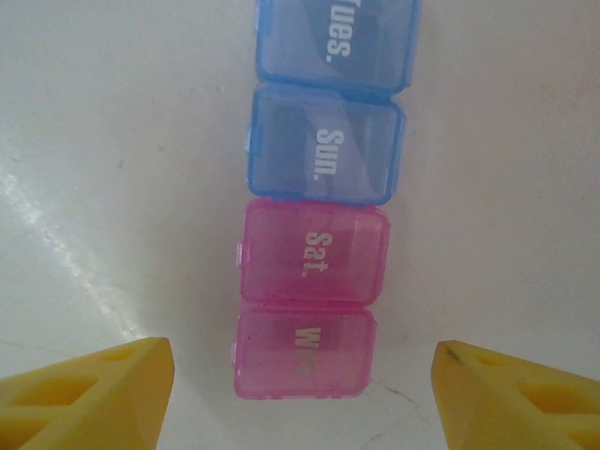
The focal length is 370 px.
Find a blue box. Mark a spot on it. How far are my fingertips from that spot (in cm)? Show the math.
Where the fingertips would meet: pixel (303, 356), depth ≈ 9.4 cm
Blue box: pixel (336, 44), depth ≈ 8.8 cm
Ahead = object depth − fingertip depth = 8.8 − 9.4 = -0.6 cm
Right of the fingertips ≈ 0.8 cm
Down from the fingertips ≈ -7.7 cm
Straight-line distance = √(ahead² + right² + down²) = √((-0.6)² + 0.8² + (-7.7)²) = 7.8 cm
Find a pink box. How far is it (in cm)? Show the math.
Pixel: (292, 352)
Edge pixels: (233, 352), (371, 355)
Apparent span = √((371 − 233)² + (355 − 352)²) = 138 px
Actual span ≈ 4.1 cm
Depth = focal length × actual span ÷ apparent span = 370 × 4.1 ÷ 138 = 11.0 cm
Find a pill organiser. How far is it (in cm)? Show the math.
Pixel: (323, 144)
Edge pixels: (249, 137), (399, 155)
Apparent span = √((399 − 249)² + (155 − 137)²) = 151 px
Actual span ≈ 3.9 cm
Depth = focal length × actual span ÷ apparent span = 370 × 3.9 ÷ 151 = 9.6 cm
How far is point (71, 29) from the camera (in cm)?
9.9
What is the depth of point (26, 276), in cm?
11.0
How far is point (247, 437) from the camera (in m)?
0.132
